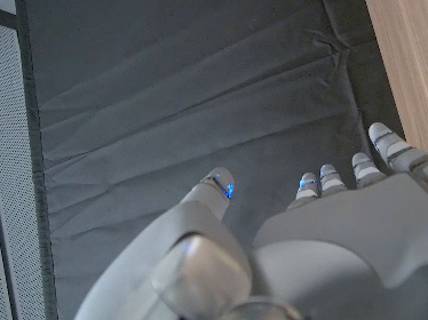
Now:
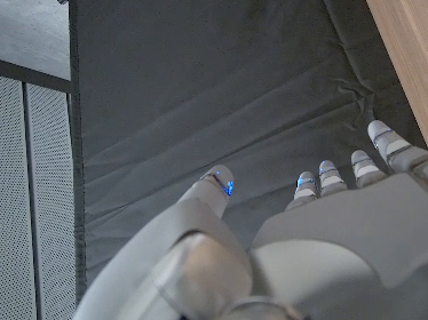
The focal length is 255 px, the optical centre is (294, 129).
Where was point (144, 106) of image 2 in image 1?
[105, 48]
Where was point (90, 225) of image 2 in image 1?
[50, 171]
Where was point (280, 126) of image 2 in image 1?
[253, 77]
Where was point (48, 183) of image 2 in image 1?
[1, 127]
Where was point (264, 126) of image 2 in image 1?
[236, 76]
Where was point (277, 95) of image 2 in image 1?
[250, 44]
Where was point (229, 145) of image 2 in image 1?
[198, 95]
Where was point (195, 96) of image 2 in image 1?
[161, 40]
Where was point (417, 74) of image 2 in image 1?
[392, 29]
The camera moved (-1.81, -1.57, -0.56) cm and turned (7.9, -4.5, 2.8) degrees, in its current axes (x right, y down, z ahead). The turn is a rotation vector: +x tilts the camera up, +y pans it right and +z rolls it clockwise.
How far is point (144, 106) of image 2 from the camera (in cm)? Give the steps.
In image 1: (105, 48)
Lens distortion: small, but non-square pixels can throw off triangulation
Estimated depth ~ 68.0 cm
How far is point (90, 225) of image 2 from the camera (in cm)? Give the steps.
In image 1: (50, 171)
Lens distortion: small, but non-square pixels can throw off triangulation
Estimated depth ~ 66.3 cm
